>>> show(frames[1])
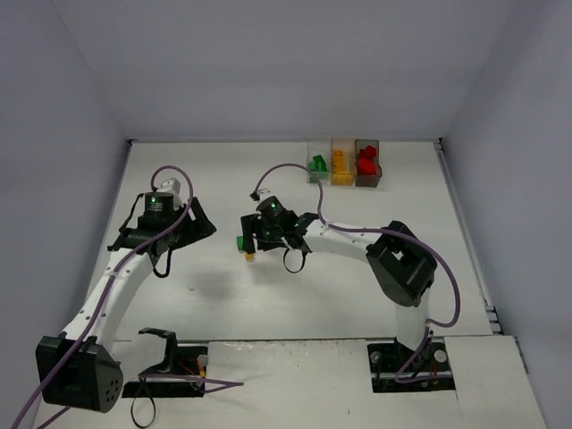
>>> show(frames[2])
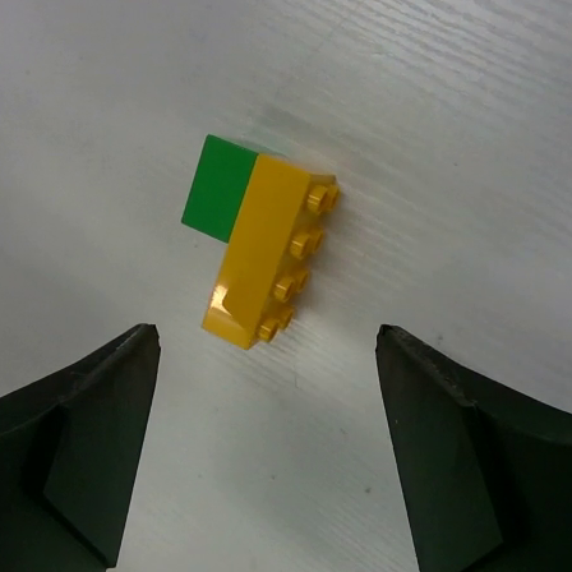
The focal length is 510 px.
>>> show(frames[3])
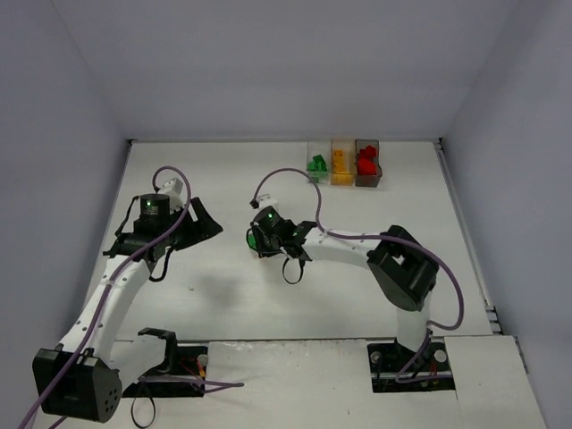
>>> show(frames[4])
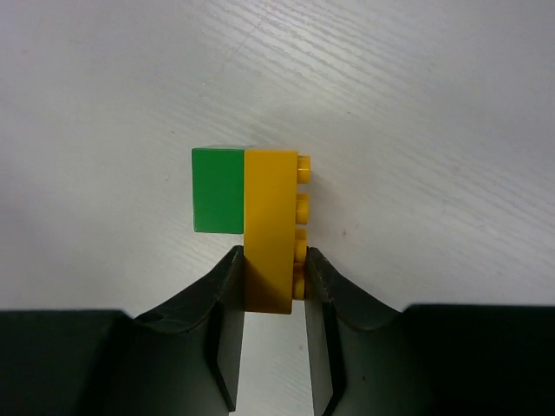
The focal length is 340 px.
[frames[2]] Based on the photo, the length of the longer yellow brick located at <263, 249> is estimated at 6 centimeters.
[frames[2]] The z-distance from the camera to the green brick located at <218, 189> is 17 centimeters.
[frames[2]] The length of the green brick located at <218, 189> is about 3 centimeters.
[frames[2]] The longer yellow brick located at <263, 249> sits 16 centimeters from the camera.
